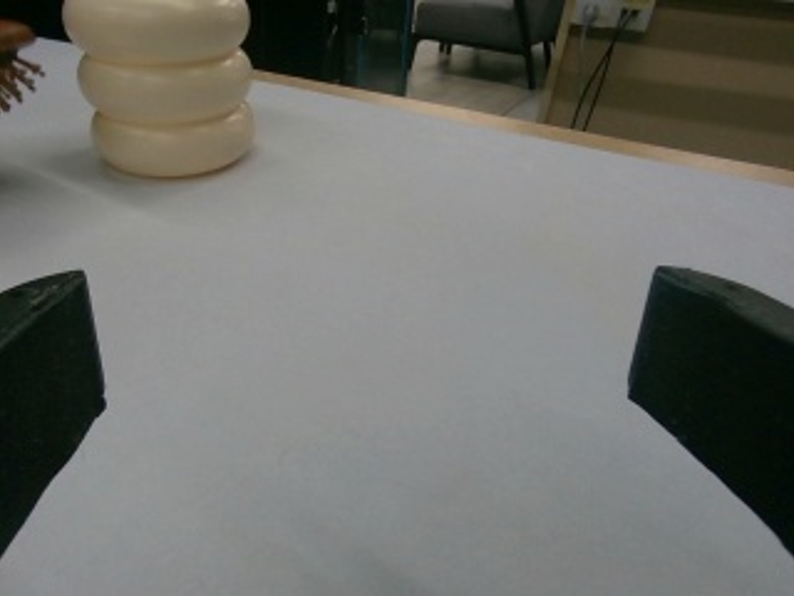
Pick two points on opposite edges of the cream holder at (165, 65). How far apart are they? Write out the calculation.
Actual size ≈ 9.7 cm
Opposite edges: (80, 88), (249, 88)
Size in pixels = 249 − 80 = 169 px
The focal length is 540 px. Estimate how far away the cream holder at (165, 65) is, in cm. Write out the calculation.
Distance from the camera = focal length × actual size / size in pixels = 540 × 9.7 / 169 = 31.0 cm
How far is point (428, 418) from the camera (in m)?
0.178
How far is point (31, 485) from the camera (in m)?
0.071
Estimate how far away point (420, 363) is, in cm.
19.9
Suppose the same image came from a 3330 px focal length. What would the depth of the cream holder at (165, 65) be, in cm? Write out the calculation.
Distance from the camera = focal length × actual size / size in pixels = 3330 × 9.7 / 169 = 191.1 cm
